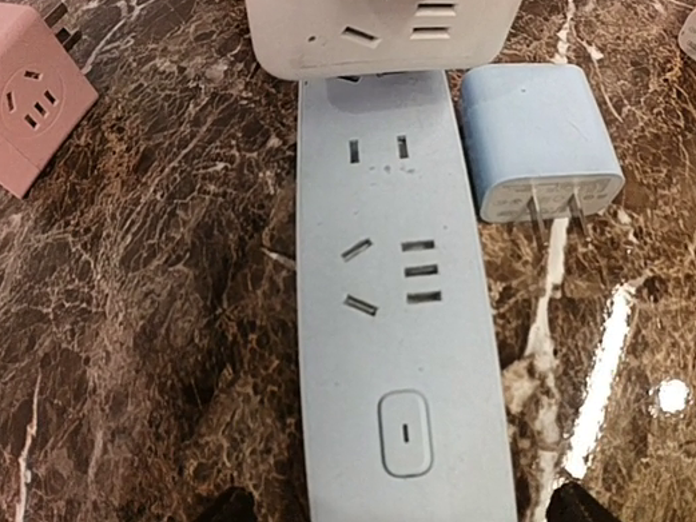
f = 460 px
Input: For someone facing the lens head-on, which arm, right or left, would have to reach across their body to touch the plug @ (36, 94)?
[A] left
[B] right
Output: A
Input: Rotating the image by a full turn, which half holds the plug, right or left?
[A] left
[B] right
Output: A
